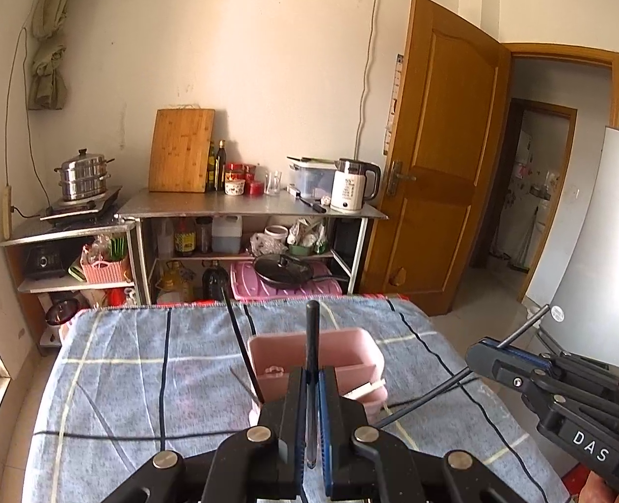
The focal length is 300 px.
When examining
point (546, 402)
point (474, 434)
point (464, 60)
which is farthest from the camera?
point (464, 60)

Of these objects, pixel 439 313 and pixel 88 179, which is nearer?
pixel 88 179

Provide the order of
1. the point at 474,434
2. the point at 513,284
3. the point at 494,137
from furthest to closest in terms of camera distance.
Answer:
the point at 513,284, the point at 494,137, the point at 474,434

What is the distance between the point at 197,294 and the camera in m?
1.655

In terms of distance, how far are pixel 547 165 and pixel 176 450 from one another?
13.911 ft

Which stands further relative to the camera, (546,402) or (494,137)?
(494,137)

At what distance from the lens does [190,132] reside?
4.496 ft

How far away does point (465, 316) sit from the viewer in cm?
207.1

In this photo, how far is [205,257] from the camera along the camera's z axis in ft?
5.062

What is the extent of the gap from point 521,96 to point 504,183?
103.7cm

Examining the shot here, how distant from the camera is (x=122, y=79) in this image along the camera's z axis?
3.834 ft

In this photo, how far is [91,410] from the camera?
12.14 inches

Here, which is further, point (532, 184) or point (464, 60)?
point (532, 184)

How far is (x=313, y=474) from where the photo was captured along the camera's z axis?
296mm

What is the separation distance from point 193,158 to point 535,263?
2.939m

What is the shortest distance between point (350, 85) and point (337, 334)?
1610 millimetres

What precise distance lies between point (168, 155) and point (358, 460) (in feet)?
5.245

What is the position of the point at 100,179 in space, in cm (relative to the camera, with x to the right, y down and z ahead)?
(-94.1, -36.6, 111.3)

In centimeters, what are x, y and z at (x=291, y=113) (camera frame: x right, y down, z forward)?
(-10.0, -75.9, 153.4)

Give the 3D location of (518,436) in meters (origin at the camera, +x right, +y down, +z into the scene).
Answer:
(0.353, 0.292, 0.340)

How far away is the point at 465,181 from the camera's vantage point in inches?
62.78

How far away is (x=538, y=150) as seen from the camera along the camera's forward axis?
277.3cm

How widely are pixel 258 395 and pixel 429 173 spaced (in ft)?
4.989
